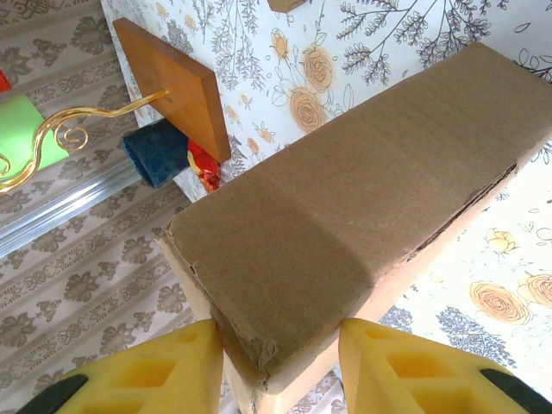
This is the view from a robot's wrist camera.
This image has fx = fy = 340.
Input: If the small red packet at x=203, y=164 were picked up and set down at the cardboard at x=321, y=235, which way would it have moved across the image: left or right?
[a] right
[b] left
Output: a
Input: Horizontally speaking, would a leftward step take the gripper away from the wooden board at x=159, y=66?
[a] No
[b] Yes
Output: a
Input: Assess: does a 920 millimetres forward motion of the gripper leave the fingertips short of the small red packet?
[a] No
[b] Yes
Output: a
